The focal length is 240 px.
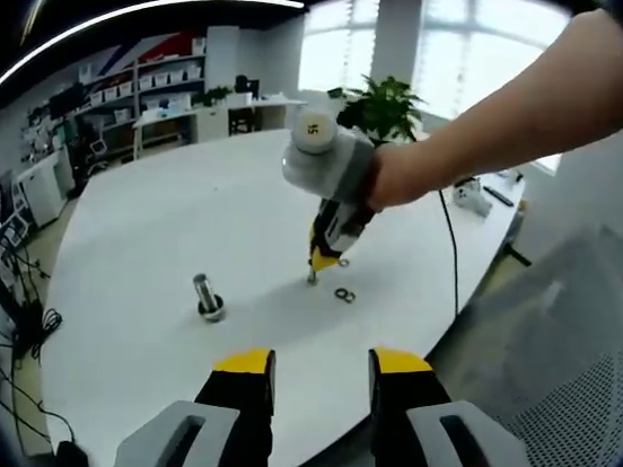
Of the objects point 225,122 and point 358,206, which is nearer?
point 358,206

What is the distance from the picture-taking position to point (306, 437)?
0.175 metres

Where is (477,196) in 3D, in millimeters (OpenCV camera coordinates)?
(519, -121, 611)

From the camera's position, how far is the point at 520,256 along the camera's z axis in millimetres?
1658

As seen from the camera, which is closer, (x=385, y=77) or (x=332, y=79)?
(x=385, y=77)

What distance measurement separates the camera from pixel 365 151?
195 millimetres

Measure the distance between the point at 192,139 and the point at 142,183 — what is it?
252.5 cm

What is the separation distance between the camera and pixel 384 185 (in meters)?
0.210

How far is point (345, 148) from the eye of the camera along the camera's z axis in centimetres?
18.9

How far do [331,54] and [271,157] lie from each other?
329.4cm

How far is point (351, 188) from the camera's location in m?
0.214

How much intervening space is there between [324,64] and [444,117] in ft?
7.052

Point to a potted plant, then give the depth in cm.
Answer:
[385,108], 81.6 cm

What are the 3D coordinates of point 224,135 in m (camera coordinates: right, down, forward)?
(-1.080, -1.210, 2.639)

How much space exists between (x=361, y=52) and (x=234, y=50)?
282.5cm

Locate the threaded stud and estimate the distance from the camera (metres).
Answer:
(208, 297), 0.265 metres

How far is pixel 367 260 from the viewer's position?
0.404 metres

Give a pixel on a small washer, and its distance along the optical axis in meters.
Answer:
(344, 294), 0.338 meters

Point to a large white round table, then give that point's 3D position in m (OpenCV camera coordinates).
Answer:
(168, 229), at (-0.300, -0.011, 0.438)

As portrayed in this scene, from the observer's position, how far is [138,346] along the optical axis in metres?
0.229

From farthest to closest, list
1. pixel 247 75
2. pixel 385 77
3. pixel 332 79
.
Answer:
pixel 247 75
pixel 332 79
pixel 385 77
